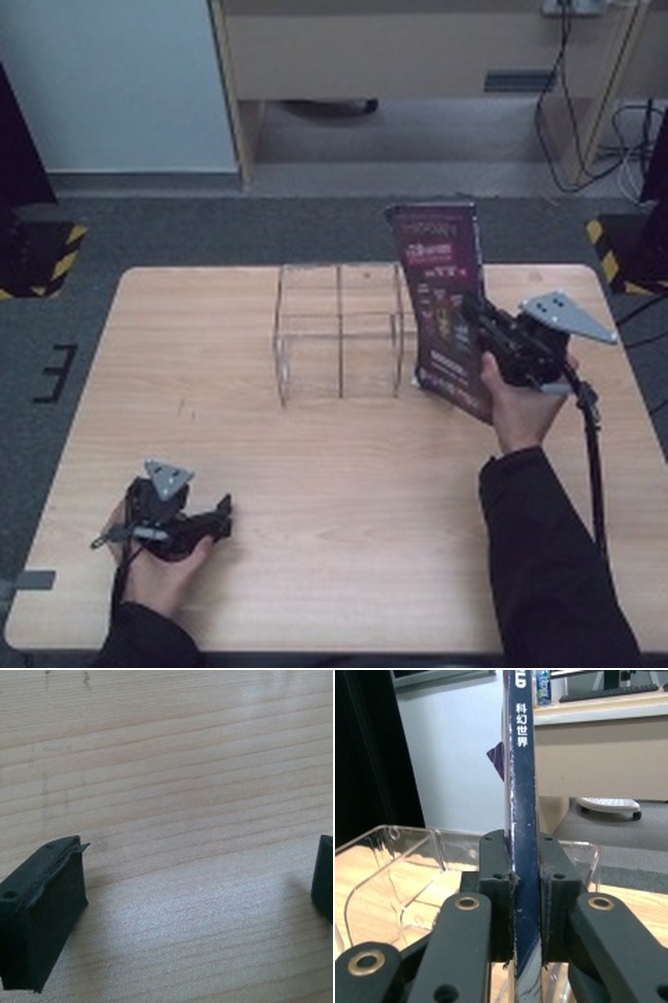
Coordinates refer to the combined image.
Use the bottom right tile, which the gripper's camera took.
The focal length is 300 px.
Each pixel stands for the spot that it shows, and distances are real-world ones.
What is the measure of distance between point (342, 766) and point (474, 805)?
721mm

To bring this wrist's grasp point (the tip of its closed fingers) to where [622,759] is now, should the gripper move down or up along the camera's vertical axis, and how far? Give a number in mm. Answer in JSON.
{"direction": "up", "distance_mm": 336}

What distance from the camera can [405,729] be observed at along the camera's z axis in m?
1.708

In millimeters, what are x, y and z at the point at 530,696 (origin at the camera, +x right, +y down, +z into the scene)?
(8, -41, 90)

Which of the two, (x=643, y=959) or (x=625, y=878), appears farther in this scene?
(x=625, y=878)

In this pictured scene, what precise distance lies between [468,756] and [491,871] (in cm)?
161.1

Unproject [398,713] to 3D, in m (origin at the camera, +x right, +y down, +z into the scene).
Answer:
(-0.539, -0.641, 1.544)

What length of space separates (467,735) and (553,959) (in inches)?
63.17

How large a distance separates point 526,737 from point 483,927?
5.6cm

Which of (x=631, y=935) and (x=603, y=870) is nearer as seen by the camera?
(x=631, y=935)

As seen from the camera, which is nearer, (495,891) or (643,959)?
(643,959)

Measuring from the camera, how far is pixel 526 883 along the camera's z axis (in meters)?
0.086

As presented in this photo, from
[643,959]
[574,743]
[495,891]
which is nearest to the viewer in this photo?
[643,959]

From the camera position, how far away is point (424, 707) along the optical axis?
5.235 ft

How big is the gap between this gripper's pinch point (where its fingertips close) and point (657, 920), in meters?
0.295

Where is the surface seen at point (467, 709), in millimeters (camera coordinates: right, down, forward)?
(-171, -637, 1502)

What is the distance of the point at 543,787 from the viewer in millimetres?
1522

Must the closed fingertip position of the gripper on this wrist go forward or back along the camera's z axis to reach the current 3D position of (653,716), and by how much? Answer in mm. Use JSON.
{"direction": "forward", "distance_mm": 1063}

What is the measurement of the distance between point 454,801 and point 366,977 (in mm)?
1787

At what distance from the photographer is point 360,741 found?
1.445 metres

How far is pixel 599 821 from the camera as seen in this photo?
1.898 m

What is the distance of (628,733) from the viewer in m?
1.241

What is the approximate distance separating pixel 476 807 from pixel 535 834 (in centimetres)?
170.0

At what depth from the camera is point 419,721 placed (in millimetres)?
1648

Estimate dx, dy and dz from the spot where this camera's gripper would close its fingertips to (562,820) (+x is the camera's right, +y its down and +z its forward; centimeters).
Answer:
(38.6, -11.2, 186.7)

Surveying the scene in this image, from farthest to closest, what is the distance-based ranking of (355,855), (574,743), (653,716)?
(574,743) > (653,716) > (355,855)

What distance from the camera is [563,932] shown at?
82mm
